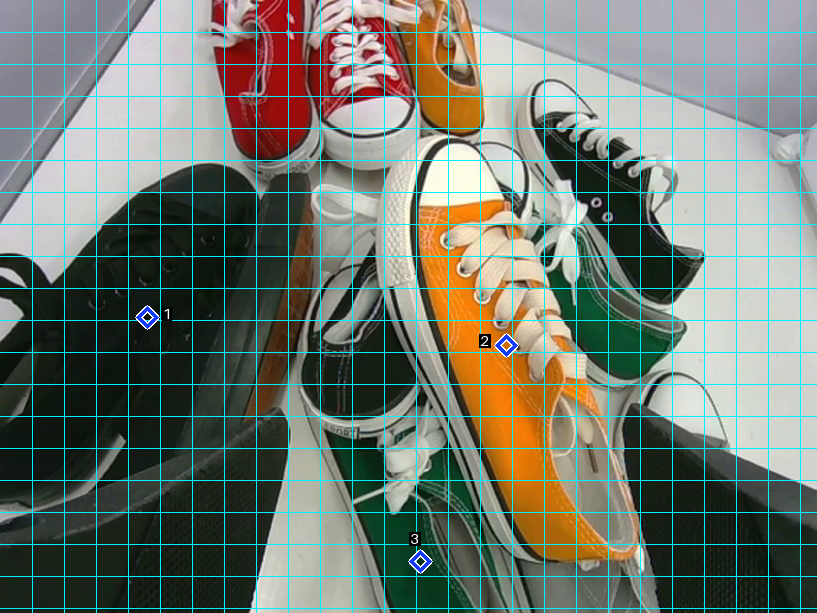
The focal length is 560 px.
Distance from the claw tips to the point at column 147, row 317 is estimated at 24.8 cm.
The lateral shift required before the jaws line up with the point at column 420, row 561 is 1.7 cm to the left.
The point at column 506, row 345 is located 14.7 cm from the end effector's fingertips.
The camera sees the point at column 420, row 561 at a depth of 30.6 cm.
